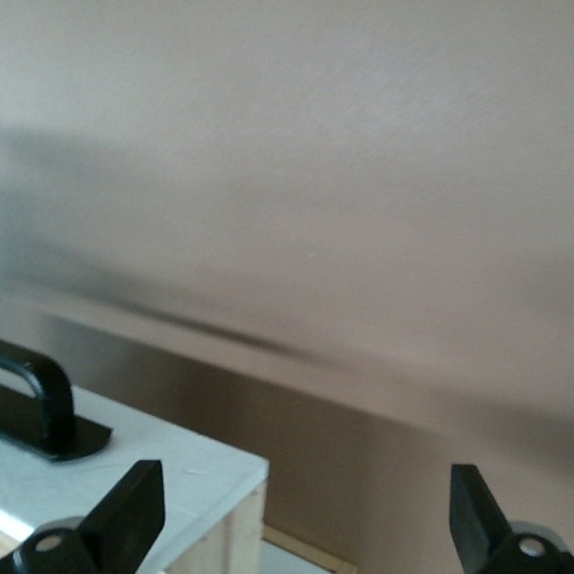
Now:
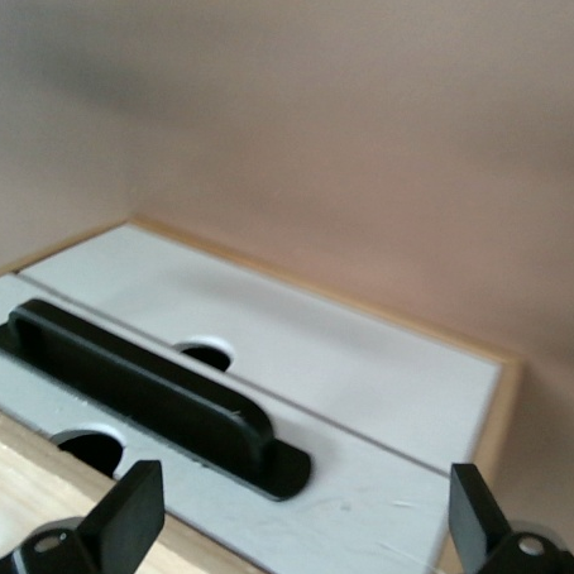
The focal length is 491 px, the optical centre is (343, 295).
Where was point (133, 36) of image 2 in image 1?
[53, 279]
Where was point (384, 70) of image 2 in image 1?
[230, 321]
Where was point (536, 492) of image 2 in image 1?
out of view
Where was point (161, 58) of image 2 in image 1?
[72, 297]
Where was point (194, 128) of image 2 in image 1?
[95, 351]
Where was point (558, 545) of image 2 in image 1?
on the gripper
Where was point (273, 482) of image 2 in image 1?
moved
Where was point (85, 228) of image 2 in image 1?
hidden
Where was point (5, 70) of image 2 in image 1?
out of view
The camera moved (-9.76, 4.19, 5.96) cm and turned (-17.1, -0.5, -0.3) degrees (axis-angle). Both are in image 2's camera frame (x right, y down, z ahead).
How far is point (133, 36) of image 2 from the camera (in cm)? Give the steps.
Same point in image 1: (53, 279)
Lens distortion: small
With the camera's turn undone = (53, 279) rotated by (17.1, 0.5, 0.3) degrees = (43, 125)
Disparity in x = 43 - 133 = -90 px
Pixels from centre = 43 - 343 = -300 px
Depth = (focal length * move right - pixels from centre * move ahead) / disparity = (491 * (-9.76) - (-300) * 5.96) / (-90) = (-4792.16 - (-1788)) / (-90) = -3004.16 / (-90) = 33.4 cm
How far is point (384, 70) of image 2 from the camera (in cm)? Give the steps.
Same point in image 1: (230, 321)
Lens distortion: small
With the camera's turn undone = (230, 321) rotated by (17.1, 0.5, 0.3) degrees = (232, 171)
Disparity in x = 232 - 384 = -152 px
Pixels from centre = 232 - 343 = -111 px
Depth = (focal length * move right - pixels from centre * move ahead) / disparity = (491 * (-9.76) - (-111) * 5.96) / (-152) = (-4792.16 - (-661.56)) / (-152) = -4130.6 / (-152) = 27.2 cm
